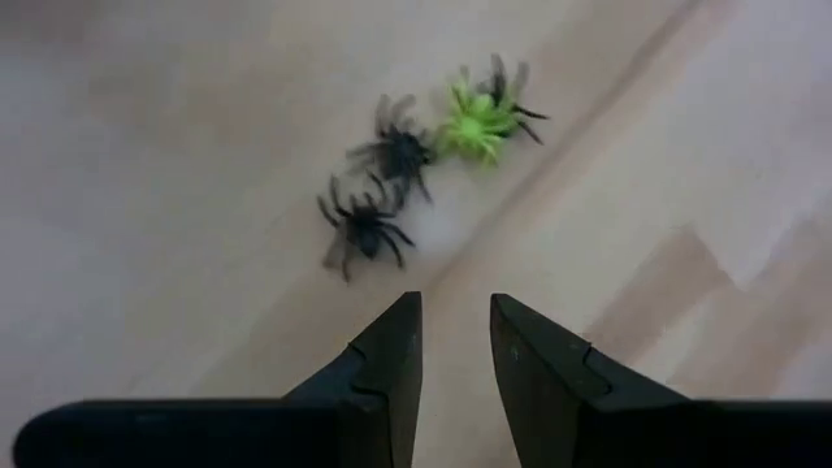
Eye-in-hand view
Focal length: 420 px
Gripper pointing at the black spider located at 365,232 with under 1.5 centimeters of offset from its axis?
Answer:
no
What's the straight-line gap from fingertip to the green spider located at 481,122?
Answer:
6.3 centimeters
If the hand keeps moving straight where it points, how far until the fingertips are level with the black spider located at 365,232?
Answer:
2.7 centimeters
